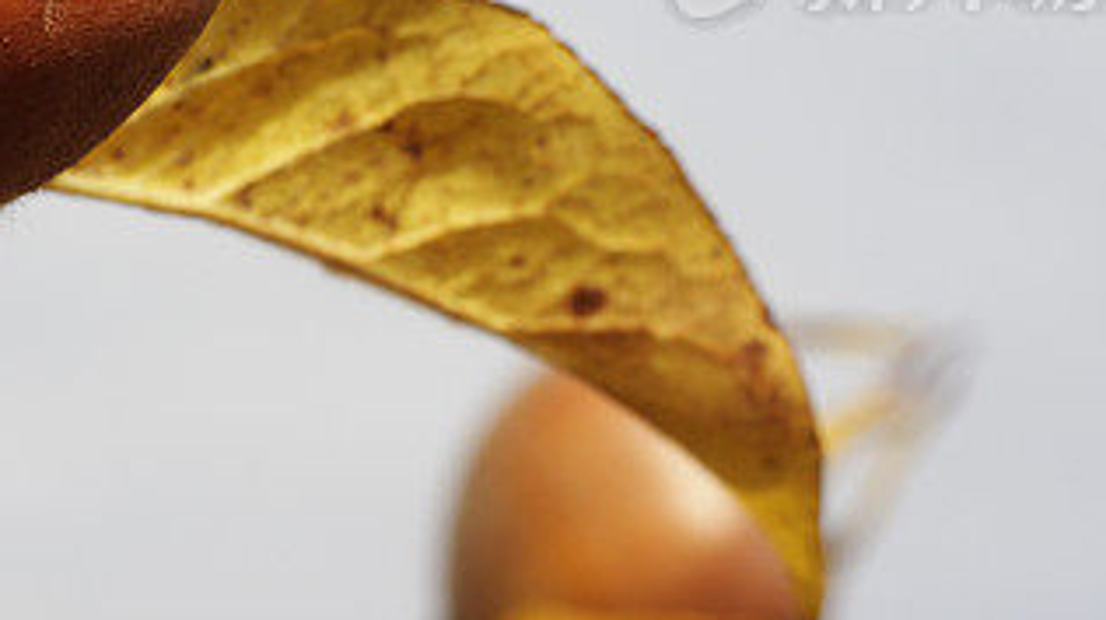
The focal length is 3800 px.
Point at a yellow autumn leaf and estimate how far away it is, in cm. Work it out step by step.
Pixel: (477, 204)
Endpoints: (211, 29), (820, 457)
Size in the image = sqrt((820 - 211)^2 + (457 - 29)^2) = 744 px
Real size: about 4.1 cm
Distance from the camera = focal length * real size / size in the image = 3800 * 4.1 / 744 = 20.9 cm
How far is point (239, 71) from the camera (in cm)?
20.9
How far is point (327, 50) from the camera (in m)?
0.21
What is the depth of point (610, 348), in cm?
21.3
